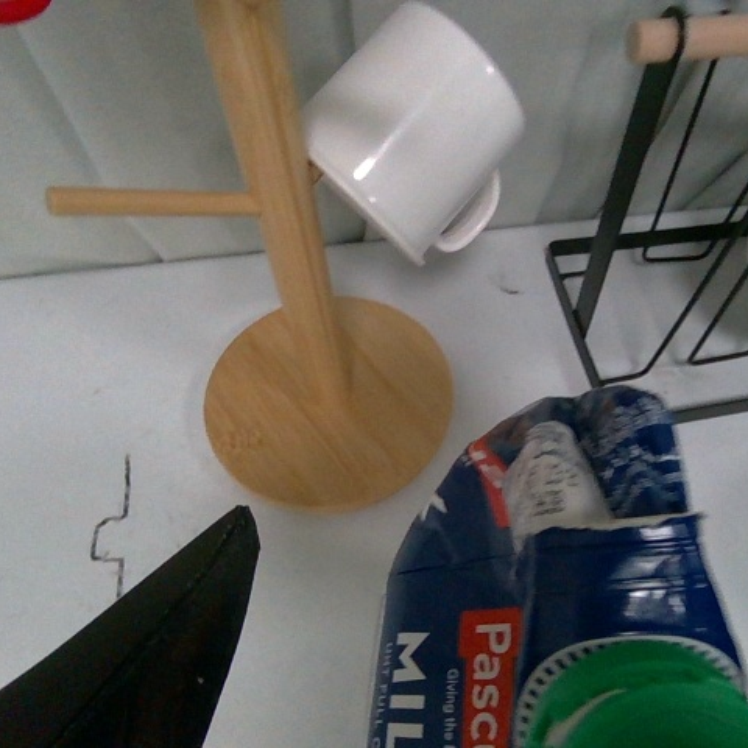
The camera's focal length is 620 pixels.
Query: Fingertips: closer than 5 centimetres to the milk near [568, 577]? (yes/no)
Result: Yes
